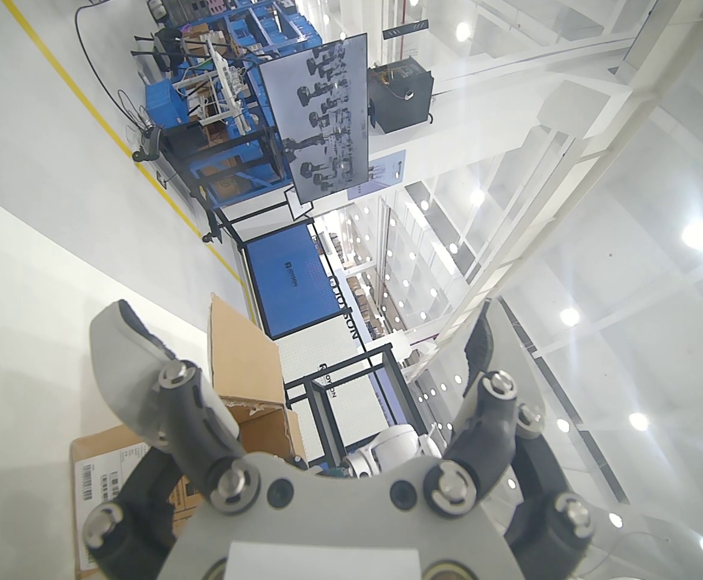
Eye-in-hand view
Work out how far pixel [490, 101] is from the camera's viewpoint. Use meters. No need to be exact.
3.4

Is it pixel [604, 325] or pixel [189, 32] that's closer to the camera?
pixel [189, 32]

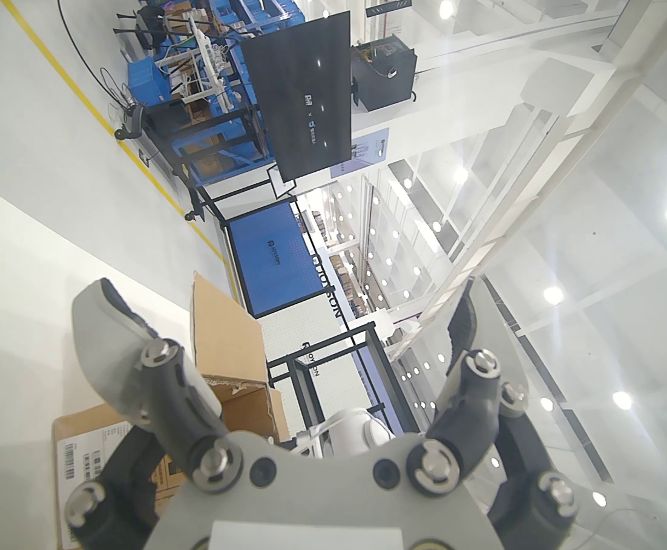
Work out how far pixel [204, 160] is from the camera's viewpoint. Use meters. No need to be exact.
3.1

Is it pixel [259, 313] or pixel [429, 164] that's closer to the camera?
pixel [259, 313]

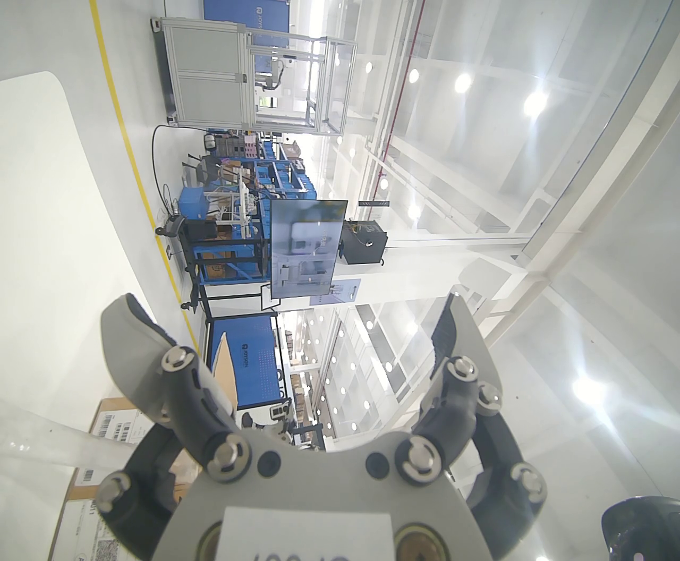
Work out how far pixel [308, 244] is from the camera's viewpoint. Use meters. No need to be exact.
3.0

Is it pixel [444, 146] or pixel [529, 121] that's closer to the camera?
pixel [529, 121]

